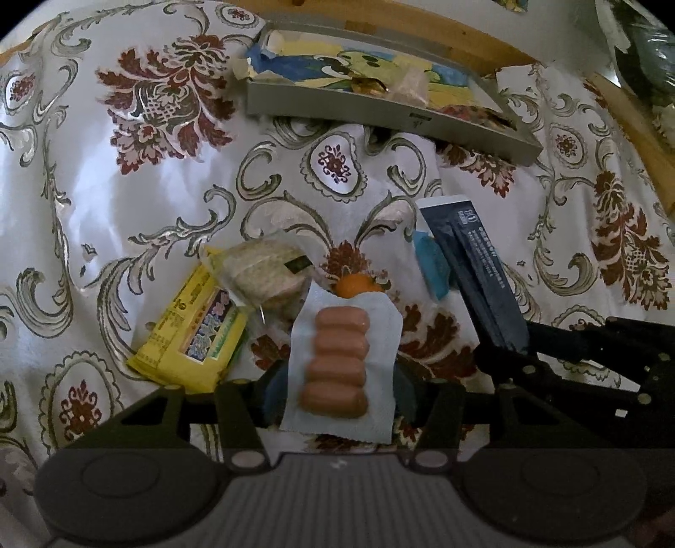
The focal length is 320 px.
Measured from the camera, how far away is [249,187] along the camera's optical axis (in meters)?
0.256

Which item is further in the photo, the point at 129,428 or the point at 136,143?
the point at 136,143

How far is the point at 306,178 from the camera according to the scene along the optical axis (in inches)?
9.41

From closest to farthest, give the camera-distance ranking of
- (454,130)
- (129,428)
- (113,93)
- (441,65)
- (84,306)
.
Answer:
(129,428) < (84,306) < (113,93) < (454,130) < (441,65)

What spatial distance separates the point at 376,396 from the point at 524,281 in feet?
0.721

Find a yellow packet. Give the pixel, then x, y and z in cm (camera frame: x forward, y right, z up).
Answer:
[191,337], at (16.3, -8.5, -2.6)

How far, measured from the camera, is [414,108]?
25.9 centimetres

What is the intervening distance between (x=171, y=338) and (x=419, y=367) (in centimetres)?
16.1

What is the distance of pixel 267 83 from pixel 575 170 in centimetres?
40.7

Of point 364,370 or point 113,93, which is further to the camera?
point 113,93

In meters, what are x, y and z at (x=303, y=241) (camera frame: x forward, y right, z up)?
(0.232, -0.028, 0.038)

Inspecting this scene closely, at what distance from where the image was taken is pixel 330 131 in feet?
0.903

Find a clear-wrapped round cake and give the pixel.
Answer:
(263, 272)

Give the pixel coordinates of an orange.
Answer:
[355, 286]

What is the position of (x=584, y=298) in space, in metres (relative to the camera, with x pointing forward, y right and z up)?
(0.233, 0.234, -0.006)

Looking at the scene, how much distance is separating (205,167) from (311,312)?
0.170 meters

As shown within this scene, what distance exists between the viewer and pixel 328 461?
0.060 meters

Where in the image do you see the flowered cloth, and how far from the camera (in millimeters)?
(127, 202), 187 millimeters

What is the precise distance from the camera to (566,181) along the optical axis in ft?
1.077

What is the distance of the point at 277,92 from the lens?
0.236 meters

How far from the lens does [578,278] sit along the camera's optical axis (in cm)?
25.2
